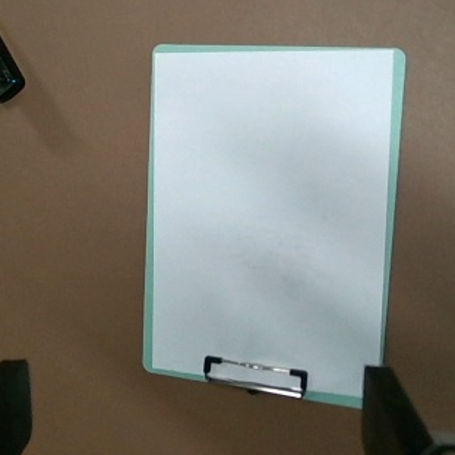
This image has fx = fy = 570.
[INFO] the clipboard width estimate: 220 mm
